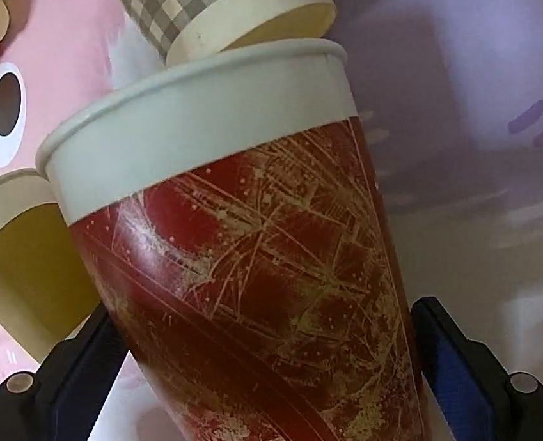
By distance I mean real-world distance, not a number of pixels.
> Measure the spot at pixel x=459, y=118 to the spot at pixel x=384, y=347, straight line. Reply in plain English.
The distance is about 3.3 inches.
> What distance separates the spot at pixel x=406, y=122 from the camera? Reply in plain English.
The depth is 5.1 inches.
> what depth is the spot at pixel x=384, y=347 at
Reply in plain English.
Looks like 3.3 inches.
> The spot at pixel x=347, y=268 to the spot at pixel x=334, y=300, how far? Reply in plain English.
Estimated: 0.3 inches.
